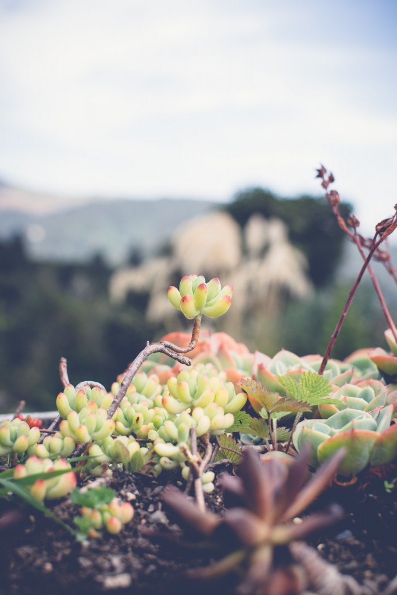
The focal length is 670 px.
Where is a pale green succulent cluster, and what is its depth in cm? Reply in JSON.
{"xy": [147, 420], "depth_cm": 39.0}
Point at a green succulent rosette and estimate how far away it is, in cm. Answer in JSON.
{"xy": [200, 297], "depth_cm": 36.7}
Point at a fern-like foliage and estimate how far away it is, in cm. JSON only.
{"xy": [272, 399], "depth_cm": 36.5}
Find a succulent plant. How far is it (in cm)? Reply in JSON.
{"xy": [200, 393], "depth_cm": 36.3}
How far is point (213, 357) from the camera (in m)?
0.463
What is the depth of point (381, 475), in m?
0.349
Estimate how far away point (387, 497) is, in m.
0.354
